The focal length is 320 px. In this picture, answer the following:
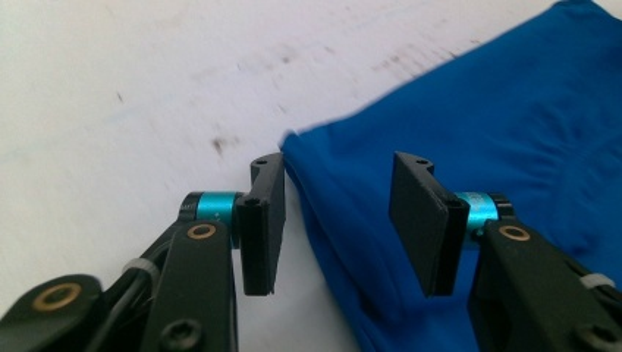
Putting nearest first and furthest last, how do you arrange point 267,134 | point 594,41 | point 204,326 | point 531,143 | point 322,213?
point 204,326, point 322,213, point 267,134, point 531,143, point 594,41

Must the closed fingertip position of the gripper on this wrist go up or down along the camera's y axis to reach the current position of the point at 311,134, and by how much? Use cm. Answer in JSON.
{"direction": "up", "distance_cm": 2.3}

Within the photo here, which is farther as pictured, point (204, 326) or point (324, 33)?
point (324, 33)

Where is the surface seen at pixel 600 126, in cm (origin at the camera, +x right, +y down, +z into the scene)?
(19.0, -3.2, 20.7)

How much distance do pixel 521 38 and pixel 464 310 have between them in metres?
0.220

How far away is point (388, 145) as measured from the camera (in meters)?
0.163

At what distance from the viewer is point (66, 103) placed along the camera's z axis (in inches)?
6.12

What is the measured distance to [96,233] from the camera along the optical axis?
0.409 ft

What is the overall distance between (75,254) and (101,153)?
0.155ft

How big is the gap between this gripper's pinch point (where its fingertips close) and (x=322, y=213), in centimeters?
2.2

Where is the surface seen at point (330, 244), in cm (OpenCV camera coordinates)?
(0.8, 2.7, 12.6)

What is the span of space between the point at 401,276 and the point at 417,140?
0.081 meters

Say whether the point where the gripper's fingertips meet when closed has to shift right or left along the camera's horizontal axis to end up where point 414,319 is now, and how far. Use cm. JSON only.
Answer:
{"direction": "right", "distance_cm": 2.6}

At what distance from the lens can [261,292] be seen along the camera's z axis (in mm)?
83

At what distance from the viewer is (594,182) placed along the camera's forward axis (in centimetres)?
17.9

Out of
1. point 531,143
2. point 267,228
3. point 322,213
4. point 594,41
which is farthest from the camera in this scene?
point 594,41

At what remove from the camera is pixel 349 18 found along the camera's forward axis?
23.6 cm

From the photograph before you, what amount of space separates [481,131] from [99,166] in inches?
7.86

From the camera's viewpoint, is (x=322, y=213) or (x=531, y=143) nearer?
(x=322, y=213)

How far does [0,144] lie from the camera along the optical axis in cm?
13.9

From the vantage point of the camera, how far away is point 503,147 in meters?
0.180

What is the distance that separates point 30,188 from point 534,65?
0.995 ft

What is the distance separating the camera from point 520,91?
0.682 ft

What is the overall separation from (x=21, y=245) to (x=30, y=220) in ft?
0.033

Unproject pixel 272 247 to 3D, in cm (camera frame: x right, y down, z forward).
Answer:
(-1.0, 1.8, 8.3)

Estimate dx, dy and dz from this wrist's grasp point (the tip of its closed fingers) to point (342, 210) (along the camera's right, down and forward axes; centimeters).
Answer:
(0.3, 1.2, 1.9)
